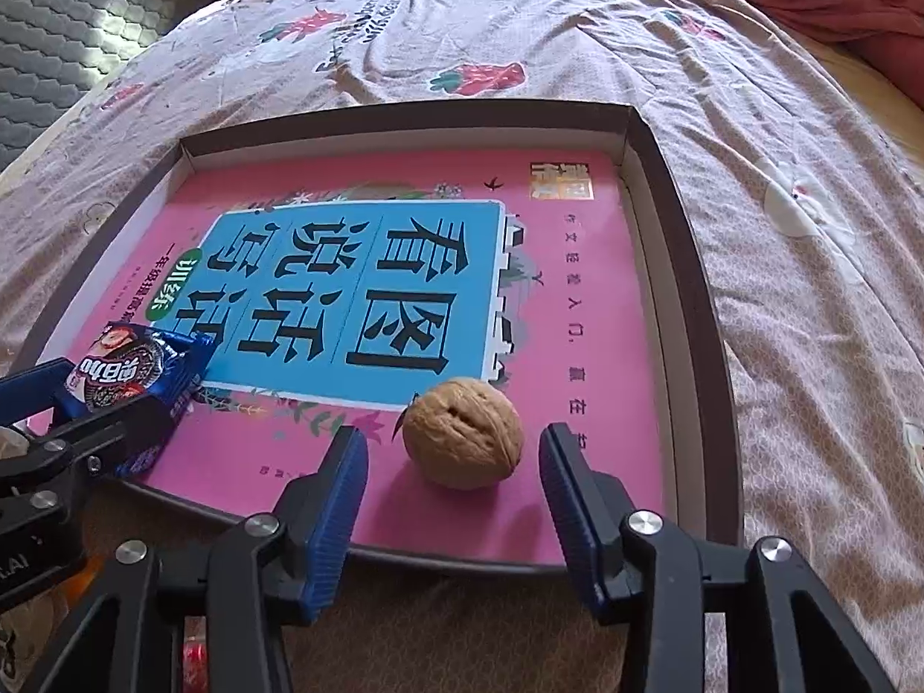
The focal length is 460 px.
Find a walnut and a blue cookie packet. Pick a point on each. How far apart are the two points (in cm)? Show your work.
Walnut: pixel (461, 443), depth ≈ 11.6 cm
Blue cookie packet: pixel (134, 379), depth ≈ 14.0 cm
Offset across the image ≈ 12.3 cm
Depth offset = 14.0 − 11.6 = 2.4 cm
Straight-line distance = √(offset across the image² + depth offset²) = √(12.3² + 2.4²) = 12.5 cm
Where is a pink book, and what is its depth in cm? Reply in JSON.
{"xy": [579, 260], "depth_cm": 18.7}
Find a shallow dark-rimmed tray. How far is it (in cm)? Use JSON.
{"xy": [684, 260], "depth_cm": 15.6}
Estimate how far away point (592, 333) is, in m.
0.164
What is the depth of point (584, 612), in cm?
10.9
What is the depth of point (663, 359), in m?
0.151
